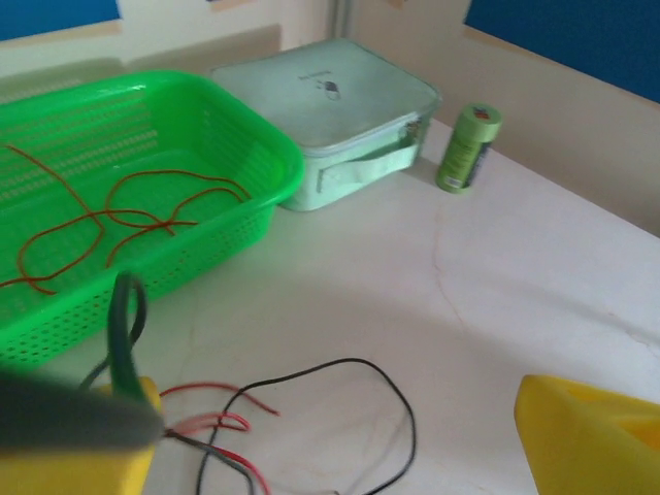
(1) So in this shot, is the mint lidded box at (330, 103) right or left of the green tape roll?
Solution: Left.
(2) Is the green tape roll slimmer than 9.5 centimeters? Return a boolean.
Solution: True
